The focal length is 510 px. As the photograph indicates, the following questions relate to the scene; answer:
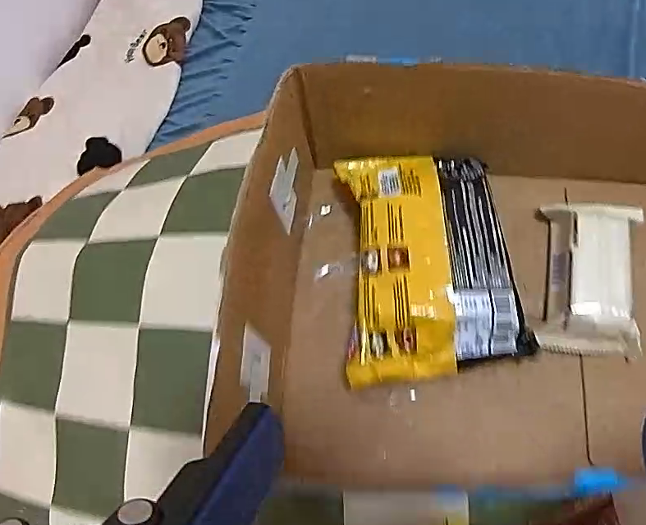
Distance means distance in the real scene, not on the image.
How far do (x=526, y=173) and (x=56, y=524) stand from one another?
0.509 metres

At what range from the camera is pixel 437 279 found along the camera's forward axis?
1.170 ft

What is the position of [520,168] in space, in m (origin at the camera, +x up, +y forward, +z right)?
(0.081, 0.406, 0.166)

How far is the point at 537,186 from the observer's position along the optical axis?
0.407 m

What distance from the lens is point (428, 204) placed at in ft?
1.263

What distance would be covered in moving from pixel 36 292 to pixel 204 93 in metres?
0.757

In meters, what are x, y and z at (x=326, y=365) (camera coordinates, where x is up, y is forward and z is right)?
(-0.075, 0.371, 0.001)

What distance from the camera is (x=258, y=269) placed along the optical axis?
33.8cm

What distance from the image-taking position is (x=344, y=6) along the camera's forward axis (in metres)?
1.124

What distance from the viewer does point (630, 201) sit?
0.381m

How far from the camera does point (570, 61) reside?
88.0 cm

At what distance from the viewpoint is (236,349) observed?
0.985 feet

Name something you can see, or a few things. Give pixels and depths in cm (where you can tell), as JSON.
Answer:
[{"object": "black packet", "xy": [482, 268], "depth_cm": 35.4}, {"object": "checkered blanket", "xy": [129, 317]}, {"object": "white packet", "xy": [593, 276], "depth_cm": 33.5}, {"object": "yellow packet", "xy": [396, 276], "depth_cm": 36.4}, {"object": "cardboard box", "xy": [515, 103], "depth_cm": 35.3}]

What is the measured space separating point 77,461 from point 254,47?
1004 millimetres

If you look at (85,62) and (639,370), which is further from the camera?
(85,62)

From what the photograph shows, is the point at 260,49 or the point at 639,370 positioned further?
the point at 260,49

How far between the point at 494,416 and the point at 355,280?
146 millimetres
